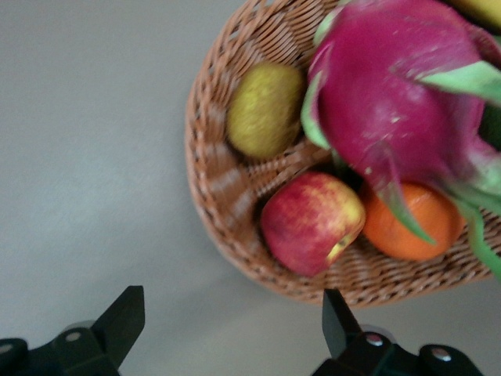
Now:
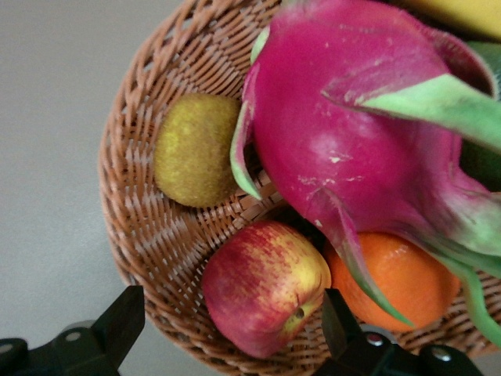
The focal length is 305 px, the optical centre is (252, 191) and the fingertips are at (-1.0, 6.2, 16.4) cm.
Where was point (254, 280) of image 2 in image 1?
[313, 213]
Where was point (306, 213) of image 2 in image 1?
[359, 162]
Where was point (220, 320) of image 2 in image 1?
[282, 244]
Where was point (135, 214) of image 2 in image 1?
[210, 159]
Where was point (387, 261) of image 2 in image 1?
[415, 203]
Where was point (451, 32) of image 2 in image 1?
[484, 28]
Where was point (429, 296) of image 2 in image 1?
[442, 232]
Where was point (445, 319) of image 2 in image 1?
[446, 257]
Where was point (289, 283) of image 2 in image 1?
[341, 215]
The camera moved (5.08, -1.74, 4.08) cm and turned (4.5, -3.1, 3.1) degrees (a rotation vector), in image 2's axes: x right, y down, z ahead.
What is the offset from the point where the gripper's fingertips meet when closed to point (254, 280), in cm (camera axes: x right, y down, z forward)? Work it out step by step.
Same point in image 1: (313, 213)
Lens distortion: small
Corrected for the turn = (313, 213) rotated by (-4.5, 3.1, -3.1) degrees = (333, 234)
Disparity in x = 333 - 254 = 79 px
Pixels from centre = 333 - 252 = 81 px
Depth = (focal length * move right - pixels from centre * move ahead) / disparity = (305 * 5.08 - 81 * 4.08) / 79 = (1549.4 - 330.48) / 79 = 1218.92 / 79 = 15.4 cm
Right of the camera = (x - centre x) * depth / focal length = (254 - 252) * 15.4 / 305 = 0.1 cm
Down from the camera = (y - centre y) * depth / focal length = (280 - 191) * 15.4 / 305 = 4.5 cm
From the fingertips = (right, down, depth) - fingertips = (0.1, 4.5, 15.4) - (-1.0, 6.2, 16.4) = (1.1, -1.7, -1.0) cm
If I closed now, would that point be between the fingertips? maybe
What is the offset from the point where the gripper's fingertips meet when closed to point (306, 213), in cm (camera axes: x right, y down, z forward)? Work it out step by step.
Same point in image 1: (359, 162)
Lens distortion: small
Corrected for the turn = (359, 162) rotated by (-4.5, 3.1, -3.1) degrees = (376, 179)
Disparity in x = 376 - 306 = 70 px
Pixels from centre = 376 - 252 = 124 px
Depth = (focal length * move right - pixels from centre * move ahead) / disparity = (305 * 5.08 - 124 * 4.08) / 70 = (1549.4 - 505.92) / 70 = 1043.48 / 70 = 14.9 cm
Right of the camera = (x - centre x) * depth / focal length = (306 - 252) * 14.9 / 305 = 2.6 cm
Down from the camera = (y - centre y) * depth / focal length = (213 - 191) * 14.9 / 305 = 1.1 cm
From the fingertips = (right, down, depth) - fingertips = (2.6, 1.1, 14.9) - (-1.0, 6.2, 16.4) = (3.6, -5.1, -1.5) cm
If I closed now, would that point be between the fingertips? no
